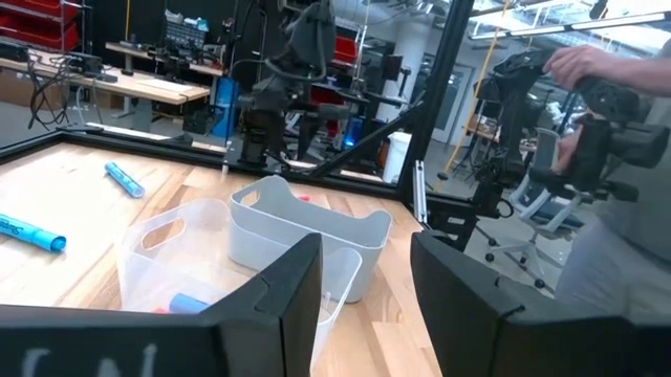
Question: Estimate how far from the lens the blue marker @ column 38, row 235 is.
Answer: 14.2 in

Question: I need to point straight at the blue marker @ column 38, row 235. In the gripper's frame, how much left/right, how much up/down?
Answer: 13.1 in to the left, 4.4 in down

